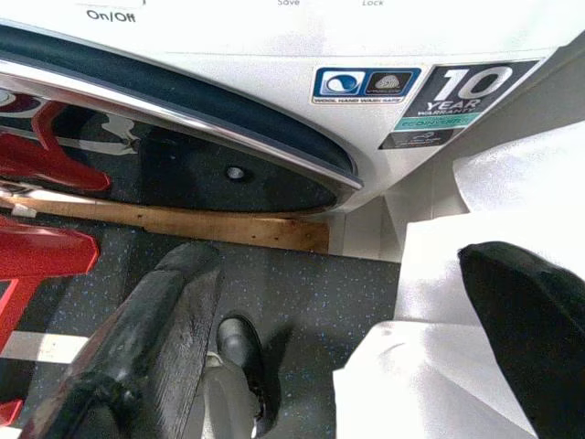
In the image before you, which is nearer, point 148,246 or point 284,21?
point 284,21

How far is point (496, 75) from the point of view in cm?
18.5

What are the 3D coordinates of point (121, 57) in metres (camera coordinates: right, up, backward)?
(-0.078, 0.072, -0.168)

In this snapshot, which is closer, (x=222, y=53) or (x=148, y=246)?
(x=222, y=53)

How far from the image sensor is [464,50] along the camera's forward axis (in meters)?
0.163

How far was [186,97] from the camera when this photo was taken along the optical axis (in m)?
0.180

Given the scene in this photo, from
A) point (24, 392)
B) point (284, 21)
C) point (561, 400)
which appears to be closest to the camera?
point (561, 400)

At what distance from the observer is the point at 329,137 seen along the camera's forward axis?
9.70 inches

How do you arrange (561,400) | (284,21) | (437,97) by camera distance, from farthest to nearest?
1. (437,97)
2. (284,21)
3. (561,400)

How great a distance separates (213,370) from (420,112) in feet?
0.893

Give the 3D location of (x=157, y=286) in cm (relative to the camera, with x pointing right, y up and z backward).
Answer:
(-2.5, -1.3, -6.9)

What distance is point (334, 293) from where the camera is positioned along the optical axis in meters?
0.664

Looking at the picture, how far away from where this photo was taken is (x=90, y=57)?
0.538ft

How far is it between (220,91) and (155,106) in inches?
1.37

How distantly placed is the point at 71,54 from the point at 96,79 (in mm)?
14

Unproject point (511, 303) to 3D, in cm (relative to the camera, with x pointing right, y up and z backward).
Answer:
(4.7, -1.9, -8.0)

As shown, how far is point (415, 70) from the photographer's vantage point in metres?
0.176

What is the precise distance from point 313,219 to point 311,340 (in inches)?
8.95

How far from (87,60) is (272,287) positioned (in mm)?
538

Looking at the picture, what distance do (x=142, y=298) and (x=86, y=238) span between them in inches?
26.48

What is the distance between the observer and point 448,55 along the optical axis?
6.52 inches

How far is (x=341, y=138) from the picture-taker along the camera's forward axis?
0.817 feet

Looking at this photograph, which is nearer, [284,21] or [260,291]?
[284,21]
